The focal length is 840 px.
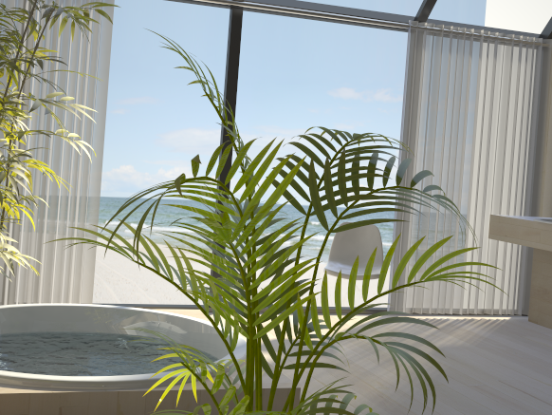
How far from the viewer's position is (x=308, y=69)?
16144mm

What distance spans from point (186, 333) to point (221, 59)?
11.8 m

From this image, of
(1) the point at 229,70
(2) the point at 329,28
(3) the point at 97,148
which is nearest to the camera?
(3) the point at 97,148

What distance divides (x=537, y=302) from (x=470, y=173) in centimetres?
107

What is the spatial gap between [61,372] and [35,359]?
0.86 ft

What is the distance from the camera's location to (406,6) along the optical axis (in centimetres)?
1619

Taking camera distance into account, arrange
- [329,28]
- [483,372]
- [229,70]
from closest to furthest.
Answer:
[483,372], [229,70], [329,28]

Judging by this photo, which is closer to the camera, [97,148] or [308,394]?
[308,394]

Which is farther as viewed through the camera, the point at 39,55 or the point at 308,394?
the point at 308,394

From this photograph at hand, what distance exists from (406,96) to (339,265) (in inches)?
51.9

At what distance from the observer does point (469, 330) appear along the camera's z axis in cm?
575

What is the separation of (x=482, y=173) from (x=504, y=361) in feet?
5.64

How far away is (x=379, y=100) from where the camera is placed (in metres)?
16.3

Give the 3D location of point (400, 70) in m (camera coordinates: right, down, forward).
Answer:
(2.43, -2.66, 16.26)

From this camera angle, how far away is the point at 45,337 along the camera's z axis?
451 cm

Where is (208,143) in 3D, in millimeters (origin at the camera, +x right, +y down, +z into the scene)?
(-1296, -1217, 15979)

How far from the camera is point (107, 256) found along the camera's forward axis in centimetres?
1568

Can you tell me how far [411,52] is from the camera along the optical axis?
5.90 m

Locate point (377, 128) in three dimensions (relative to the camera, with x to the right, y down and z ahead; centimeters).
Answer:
(198, -154, 1631)

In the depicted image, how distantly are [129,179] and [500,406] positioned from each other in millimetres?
12399

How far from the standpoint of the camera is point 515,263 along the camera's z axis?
20.7 ft

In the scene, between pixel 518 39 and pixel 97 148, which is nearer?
pixel 97 148

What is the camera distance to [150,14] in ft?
51.0
